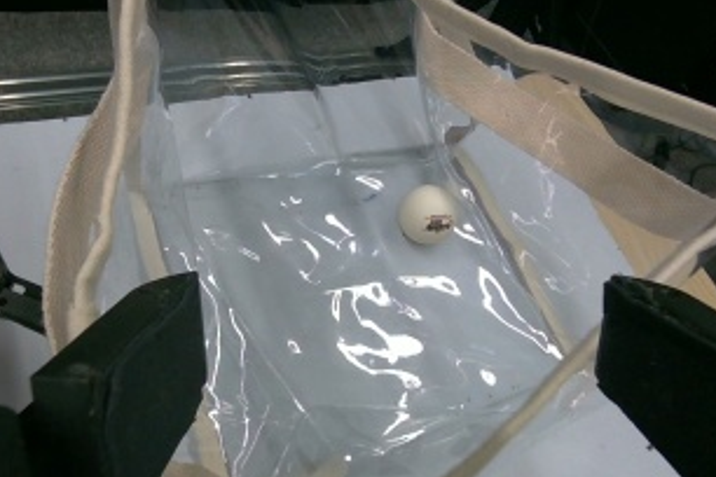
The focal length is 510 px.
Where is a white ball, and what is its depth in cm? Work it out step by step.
Position in the image: (427, 209)
Edges: (407, 236), (448, 194)
Size in pixels = sqrt((448 - 407)^2 + (236 - 194)^2) = 59 px
Physical size ≈ 3.9 cm
Distance from the camera = focal length * physical size / size in pixels = 510 * 3.9 / 59 = 33.7 cm
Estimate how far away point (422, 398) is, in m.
0.308
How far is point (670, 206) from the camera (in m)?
0.212
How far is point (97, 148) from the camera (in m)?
0.155
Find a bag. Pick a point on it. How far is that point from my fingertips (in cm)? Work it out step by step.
Where the fingertips would meet: pixel (399, 300), depth ≈ 11.2 cm
Bag: pixel (398, 347), depth ≈ 32.0 cm
Ahead = object depth - fingertip depth = 32.0 - 11.2 = 20.8 cm
Right of the fingertips ≈ 1.6 cm
Down from the fingertips ≈ 4.2 cm
Total distance = sqrt(ahead^2 + right^2 + down^2) = sqrt(20.8^2 + 1.6^2 + 4.2^2) = 21.3 cm
